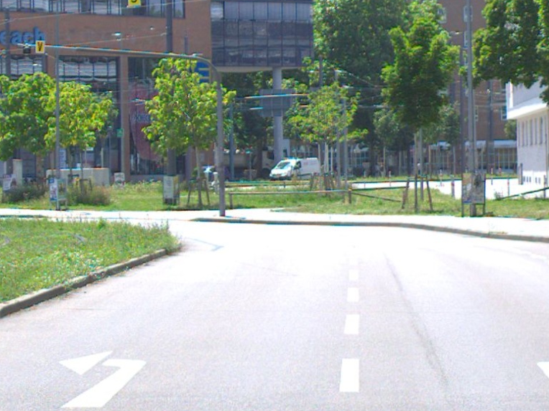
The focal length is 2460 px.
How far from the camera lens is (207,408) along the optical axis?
1485 centimetres

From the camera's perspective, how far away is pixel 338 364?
1890 cm

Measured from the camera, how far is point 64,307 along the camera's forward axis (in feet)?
85.6

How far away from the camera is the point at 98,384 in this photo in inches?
656
